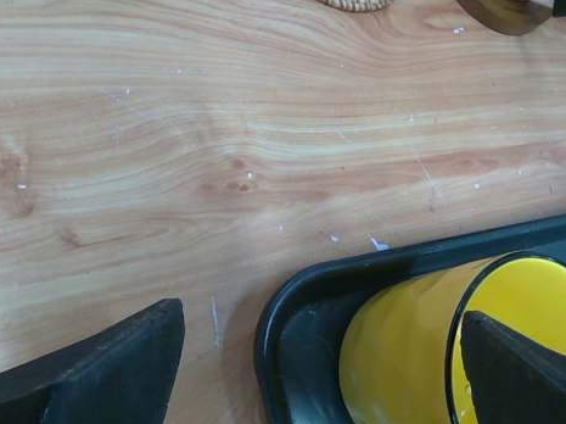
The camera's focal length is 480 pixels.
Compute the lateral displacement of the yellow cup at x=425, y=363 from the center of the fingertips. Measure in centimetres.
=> Right by 3.6 centimetres.
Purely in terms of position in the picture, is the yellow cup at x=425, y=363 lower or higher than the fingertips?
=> Lower.
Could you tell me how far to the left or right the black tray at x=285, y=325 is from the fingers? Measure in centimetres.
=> Left by 1.7 centimetres.
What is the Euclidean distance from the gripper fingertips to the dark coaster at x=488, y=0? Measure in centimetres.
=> Approx. 26.0 centimetres.
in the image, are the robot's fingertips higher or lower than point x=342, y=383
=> Higher.
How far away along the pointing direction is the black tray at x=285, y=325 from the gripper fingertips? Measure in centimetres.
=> Approx. 3.3 centimetres.
